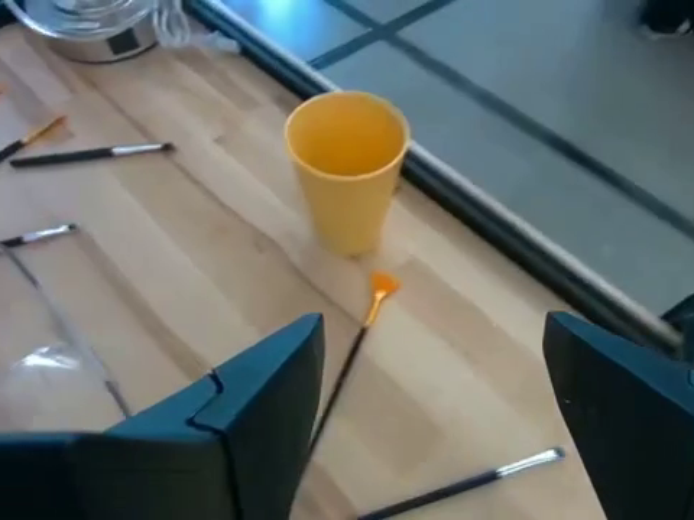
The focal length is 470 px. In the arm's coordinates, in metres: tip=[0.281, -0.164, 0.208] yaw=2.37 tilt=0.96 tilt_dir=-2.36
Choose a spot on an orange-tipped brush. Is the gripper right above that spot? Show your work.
Orange-tipped brush: pixel (350, 354)
Where the gripper would land: (409, 484)
Error right in the image ≈ -0.041 m
Error up in the image ≈ 0.085 m
Image right, in the arm's axes = (cos(yaw), sin(yaw)) = (cos(2.37), sin(2.37)) = (-0.717, 0.697)
Image up, in the arm's axes = (-sin(yaw), cos(yaw)) = (-0.697, -0.717)
Move = error right × image right + error up × image up = -0.041 × (-0.717, 0.697) + 0.085 × (-0.697, -0.717) = (-0.030, -0.090) m
New position = tip + move = (0.281, -0.164) + (-0.030, -0.090) = (0.251, -0.254) m
Length of the move = √((-0.030)² + (-0.090)²) = 0.095 m
Lined up (within 0.02 m)? 0.095 ≥ 0.02, so no
